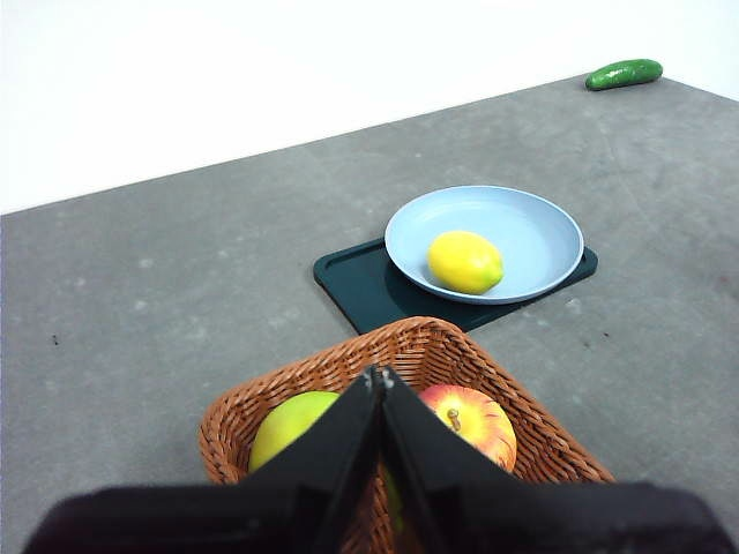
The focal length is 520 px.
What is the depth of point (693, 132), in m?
0.81
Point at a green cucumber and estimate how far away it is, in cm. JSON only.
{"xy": [622, 75], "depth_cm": 95.4}
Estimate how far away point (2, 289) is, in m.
0.54
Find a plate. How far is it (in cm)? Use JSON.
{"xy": [531, 230], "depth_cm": 59.7}
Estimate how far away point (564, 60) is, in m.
0.98
